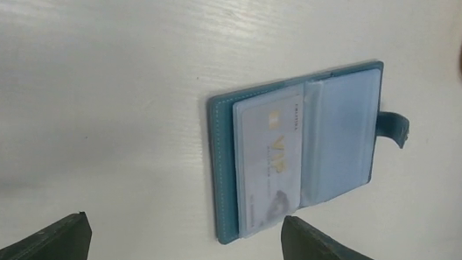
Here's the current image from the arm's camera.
Would the card holder at (344, 122) have to move leftward in the picture to reach its centre? Format: JSON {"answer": "yes"}
After a vertical cut through the gripper's center, which piece, right or left, should I keep to get rid of the whitish VIP card at (269, 113)? Format: JSON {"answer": "left"}
